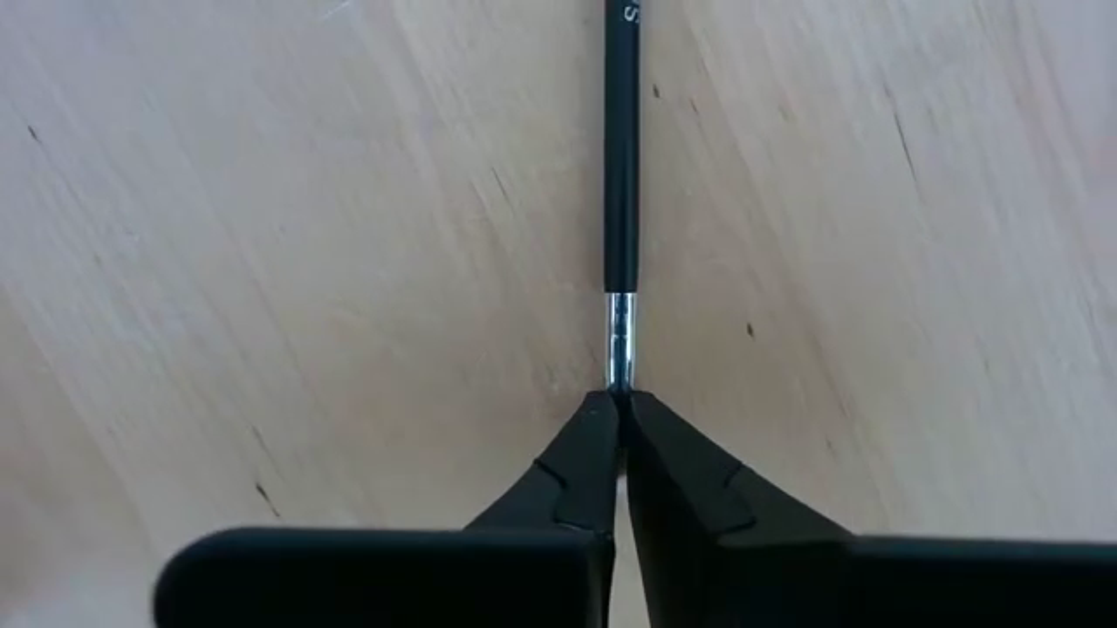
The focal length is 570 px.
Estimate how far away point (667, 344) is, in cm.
8.7
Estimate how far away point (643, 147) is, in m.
0.08
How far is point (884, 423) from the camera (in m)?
0.09
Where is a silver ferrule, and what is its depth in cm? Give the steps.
Pixel: (622, 299)
Endpoints: (620, 389), (622, 293)
Apparent size = sqrt((622 - 620)^2 + (389 - 293)^2) = 96 px
True size ≈ 1.5 cm
Distance = focal length * true size / apparent size = 570 * 1.5 / 96 = 8.9 cm
